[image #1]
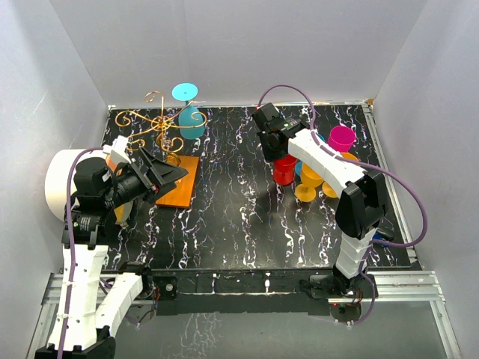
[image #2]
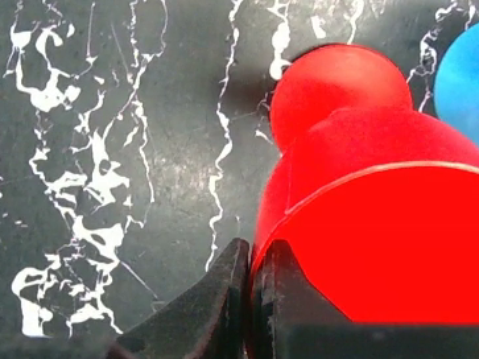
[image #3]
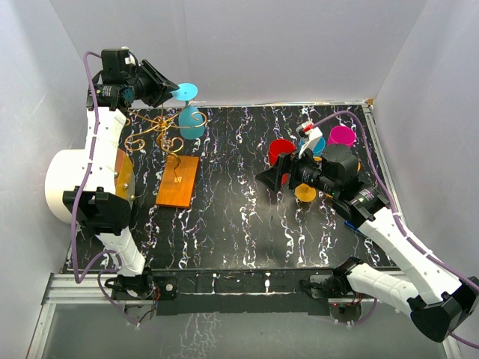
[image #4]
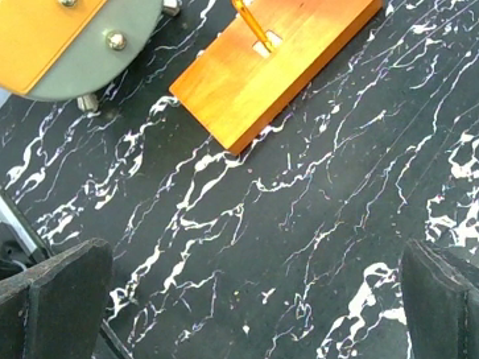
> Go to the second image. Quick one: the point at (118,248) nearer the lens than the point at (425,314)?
No
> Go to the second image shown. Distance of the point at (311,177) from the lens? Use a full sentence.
The point at (311,177) has a depth from the camera of 12.8 centimetres.
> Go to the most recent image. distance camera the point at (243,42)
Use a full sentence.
The picture puts the point at (243,42) at a depth of 55.0 centimetres.
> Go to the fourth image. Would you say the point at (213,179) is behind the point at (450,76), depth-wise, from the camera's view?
Yes
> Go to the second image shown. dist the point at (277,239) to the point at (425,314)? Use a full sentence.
The direct distance between the point at (277,239) and the point at (425,314) works out to 5.9 centimetres.
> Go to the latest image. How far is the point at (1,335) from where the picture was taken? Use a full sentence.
The point at (1,335) has a depth from the camera of 9.1 centimetres.
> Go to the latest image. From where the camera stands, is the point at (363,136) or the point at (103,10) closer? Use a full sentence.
Between the point at (103,10) and the point at (363,136), the nearer to the camera turns out to be the point at (363,136).
